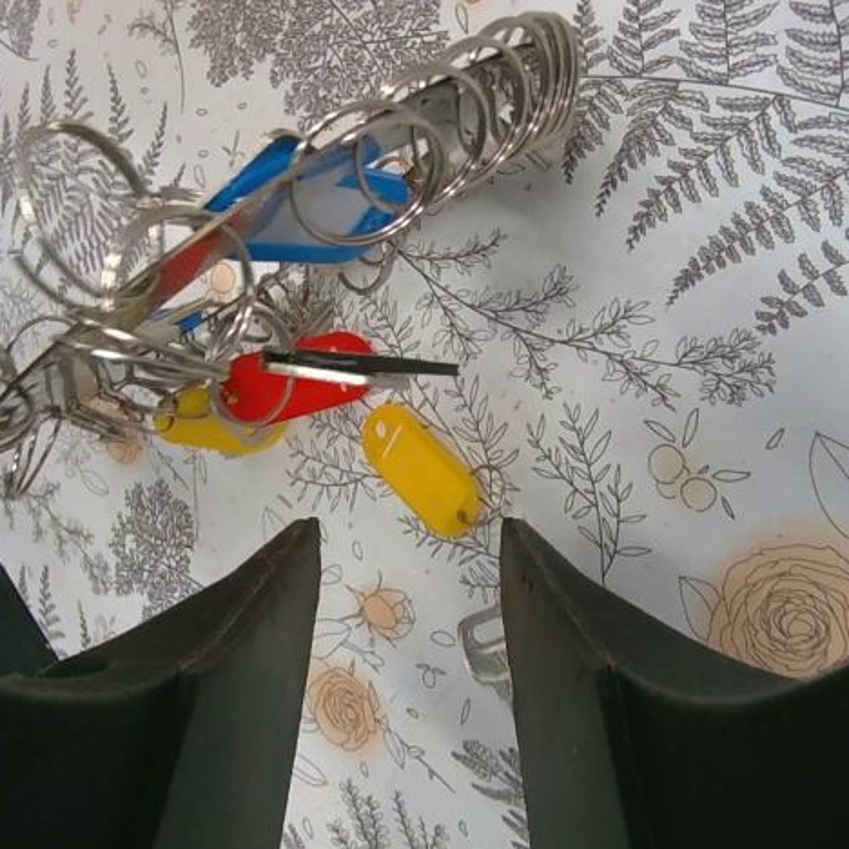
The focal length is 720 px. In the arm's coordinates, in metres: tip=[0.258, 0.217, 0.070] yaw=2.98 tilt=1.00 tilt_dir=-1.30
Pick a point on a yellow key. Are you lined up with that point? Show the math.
Yellow key: at (416, 463)
Where the gripper would land if lowered vertically: (525, 512)
Error right in the picture ≈ -0.033 m
Error up in the picture ≈ 0.013 m
Picture right, in the arm's axes = (cos(yaw), sin(yaw)) = (cos(2.98), sin(2.98)) = (-0.987, 0.161)
Picture up, in the arm's axes = (-sin(yaw), cos(yaw)) = (-0.161, -0.987)
Move = error right * picture right + error up * picture up = -0.033 * (-0.987, 0.161) + 0.013 * (-0.161, -0.987) = (0.030, -0.018) m
Goal = tip + move = (0.258, 0.217) + (0.030, -0.018) = (0.288, 0.199) m
Length of the move = sqrt(0.030^2 + (-0.018)^2) = 0.035 m
Lined up (within 0.02 m)? 0.035 >= 0.02, so no
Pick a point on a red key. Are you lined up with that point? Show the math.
Red key: at (254, 390)
Where the gripper would land if lowered vertically: (525, 512)
Error right in the picture ≈ -0.071 m
Error up in the picture ≈ 0.034 m
Picture right, in the arm's axes = (cos(yaw), sin(yaw)) = (cos(2.98), sin(2.98)) = (-0.987, 0.161)
Picture up, in the arm's axes = (-sin(yaw), cos(yaw)) = (-0.161, -0.987)
Move = error right * picture right + error up * picture up = -0.071 * (-0.987, 0.161) + 0.034 * (-0.161, -0.987) = (0.065, -0.045) m
Goal = tip + move = (0.258, 0.217) + (0.065, -0.045) = (0.323, 0.172) m
Length of the move = sqrt(0.065^2 + (-0.045)^2) = 0.079 m
Lined up (within 0.02 m)? 0.079 >= 0.02, so no
